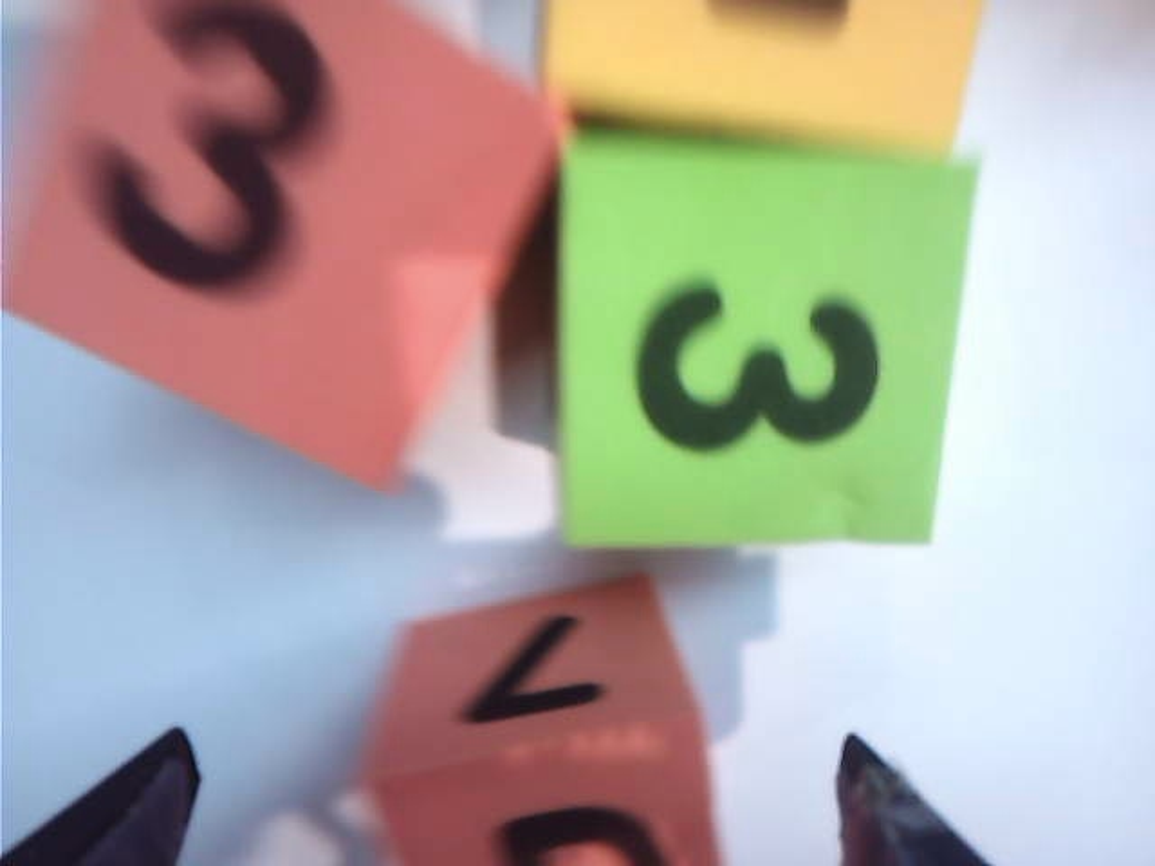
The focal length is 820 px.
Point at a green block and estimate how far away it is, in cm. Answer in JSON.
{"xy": [760, 296], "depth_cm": 10.2}
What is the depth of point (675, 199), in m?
0.10
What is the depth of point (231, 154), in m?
0.09
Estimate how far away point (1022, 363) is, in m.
0.16
